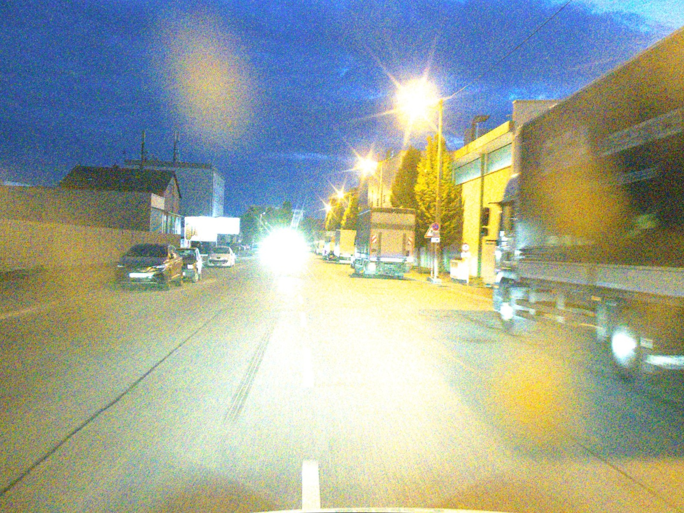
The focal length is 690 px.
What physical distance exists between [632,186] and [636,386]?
2.30 m

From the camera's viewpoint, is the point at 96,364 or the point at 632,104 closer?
the point at 632,104

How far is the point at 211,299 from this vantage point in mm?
20129

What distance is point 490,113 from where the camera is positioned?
6957cm

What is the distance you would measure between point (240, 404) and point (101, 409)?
4.37 ft

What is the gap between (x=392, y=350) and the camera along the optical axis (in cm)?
1064

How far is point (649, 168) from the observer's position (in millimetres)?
7920

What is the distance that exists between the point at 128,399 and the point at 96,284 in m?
18.1

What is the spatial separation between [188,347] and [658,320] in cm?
667

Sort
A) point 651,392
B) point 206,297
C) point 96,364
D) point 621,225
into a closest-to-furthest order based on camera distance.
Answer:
point 651,392
point 621,225
point 96,364
point 206,297

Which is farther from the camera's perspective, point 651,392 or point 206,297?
point 206,297

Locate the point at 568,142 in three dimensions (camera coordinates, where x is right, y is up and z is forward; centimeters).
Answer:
(350, 167, 1058)

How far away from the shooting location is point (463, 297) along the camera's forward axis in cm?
2367

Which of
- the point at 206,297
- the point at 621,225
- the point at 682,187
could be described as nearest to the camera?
the point at 682,187

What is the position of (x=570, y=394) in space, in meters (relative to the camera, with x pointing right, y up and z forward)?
(2.52, -1.45, 7.57)

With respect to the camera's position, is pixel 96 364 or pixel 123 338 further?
pixel 123 338

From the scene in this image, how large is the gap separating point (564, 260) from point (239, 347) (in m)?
5.23

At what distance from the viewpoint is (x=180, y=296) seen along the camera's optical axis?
2106 centimetres

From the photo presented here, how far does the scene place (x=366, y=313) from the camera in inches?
656

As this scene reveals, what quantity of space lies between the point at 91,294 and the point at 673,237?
17856mm

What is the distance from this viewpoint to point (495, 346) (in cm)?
1119

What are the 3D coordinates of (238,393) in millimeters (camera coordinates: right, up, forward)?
(-1114, -1404, 7464)

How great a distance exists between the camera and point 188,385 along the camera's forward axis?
7.93m
